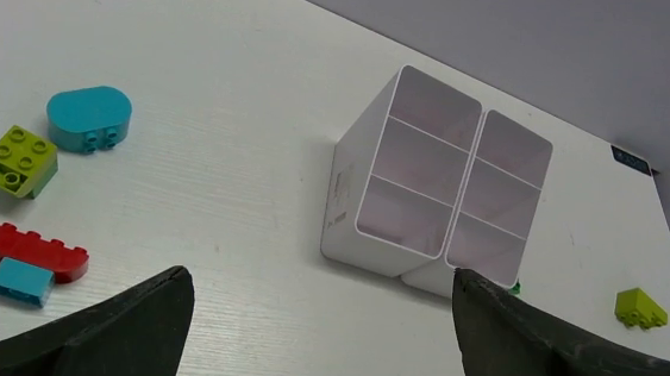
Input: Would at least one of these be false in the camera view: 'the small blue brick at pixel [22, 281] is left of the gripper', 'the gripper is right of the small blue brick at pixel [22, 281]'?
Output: no
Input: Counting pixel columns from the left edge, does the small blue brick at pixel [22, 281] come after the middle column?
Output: no
